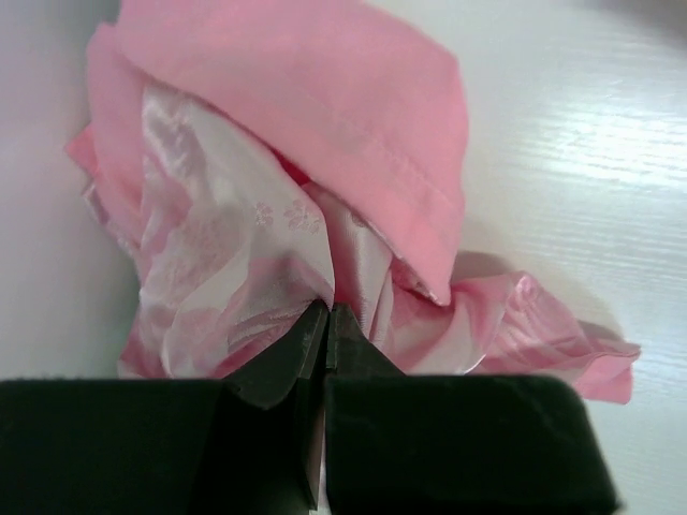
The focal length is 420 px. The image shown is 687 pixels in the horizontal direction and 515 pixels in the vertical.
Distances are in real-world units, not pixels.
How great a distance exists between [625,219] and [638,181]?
21mm

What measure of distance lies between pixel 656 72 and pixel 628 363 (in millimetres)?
157

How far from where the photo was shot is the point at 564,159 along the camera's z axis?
0.231 meters

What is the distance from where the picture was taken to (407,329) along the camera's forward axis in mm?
222

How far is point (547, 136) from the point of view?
23.0 cm

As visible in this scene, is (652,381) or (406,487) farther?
(652,381)

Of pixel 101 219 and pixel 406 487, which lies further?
pixel 101 219

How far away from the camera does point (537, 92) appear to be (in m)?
0.226

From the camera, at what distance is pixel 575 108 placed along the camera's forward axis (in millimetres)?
223

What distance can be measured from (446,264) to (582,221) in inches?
3.47

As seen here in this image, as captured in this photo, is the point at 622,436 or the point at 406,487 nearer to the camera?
the point at 406,487

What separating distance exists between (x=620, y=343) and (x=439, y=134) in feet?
0.535

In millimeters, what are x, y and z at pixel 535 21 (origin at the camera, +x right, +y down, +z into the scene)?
(99, -126, 217)

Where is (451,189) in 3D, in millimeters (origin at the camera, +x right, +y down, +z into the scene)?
(57, -40, 228)

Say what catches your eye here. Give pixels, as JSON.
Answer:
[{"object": "shiny pillowcase", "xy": [280, 182]}]

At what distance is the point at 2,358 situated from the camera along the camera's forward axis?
0.405m

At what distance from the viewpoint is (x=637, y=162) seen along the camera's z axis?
0.223 m

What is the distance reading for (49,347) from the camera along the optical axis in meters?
0.384
